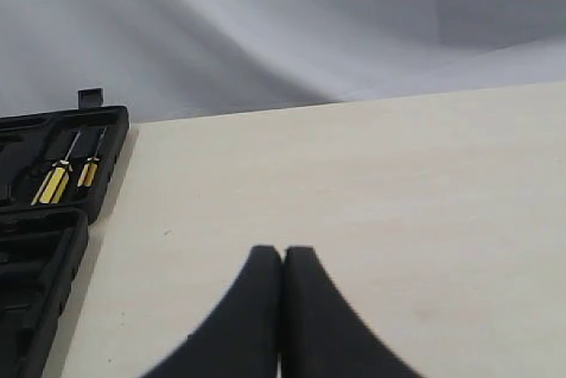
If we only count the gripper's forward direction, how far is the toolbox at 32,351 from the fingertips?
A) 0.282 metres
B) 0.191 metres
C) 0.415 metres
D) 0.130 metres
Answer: B) 0.191 metres
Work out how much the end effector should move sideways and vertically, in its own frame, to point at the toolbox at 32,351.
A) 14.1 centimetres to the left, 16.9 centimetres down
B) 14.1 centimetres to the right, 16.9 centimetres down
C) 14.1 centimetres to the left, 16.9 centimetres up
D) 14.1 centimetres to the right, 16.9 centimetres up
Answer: A) 14.1 centimetres to the left, 16.9 centimetres down
